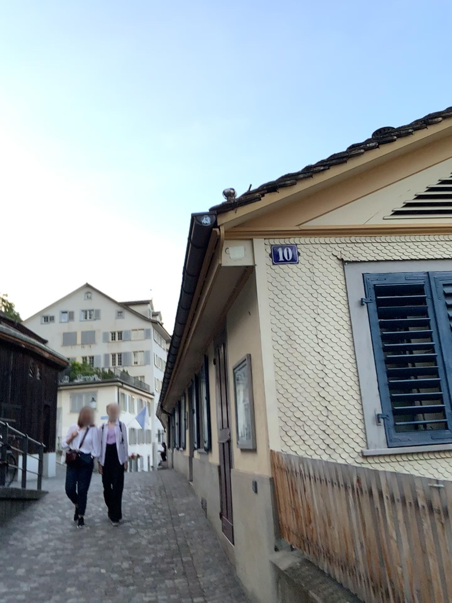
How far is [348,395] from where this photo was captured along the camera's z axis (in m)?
3.57

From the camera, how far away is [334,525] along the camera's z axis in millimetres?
2346

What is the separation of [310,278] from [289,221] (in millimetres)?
488

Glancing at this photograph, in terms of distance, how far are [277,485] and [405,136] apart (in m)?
2.79

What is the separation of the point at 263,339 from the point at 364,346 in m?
0.75

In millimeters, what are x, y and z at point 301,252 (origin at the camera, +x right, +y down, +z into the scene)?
(588, -332, 3875)

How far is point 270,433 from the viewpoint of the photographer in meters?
3.43

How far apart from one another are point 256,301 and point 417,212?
1.50 metres

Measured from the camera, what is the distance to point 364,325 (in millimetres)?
3711

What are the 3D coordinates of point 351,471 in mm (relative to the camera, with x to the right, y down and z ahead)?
(527, 737, 2105)

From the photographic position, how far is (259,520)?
3441 mm

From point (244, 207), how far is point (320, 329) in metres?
1.06

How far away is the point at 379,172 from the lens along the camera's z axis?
4.12m

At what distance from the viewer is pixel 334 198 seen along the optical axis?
4.02 metres

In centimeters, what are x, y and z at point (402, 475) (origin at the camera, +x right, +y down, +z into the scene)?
(62, 63, 175)

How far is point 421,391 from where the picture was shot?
3.73 meters

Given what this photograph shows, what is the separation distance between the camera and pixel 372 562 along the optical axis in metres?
1.96
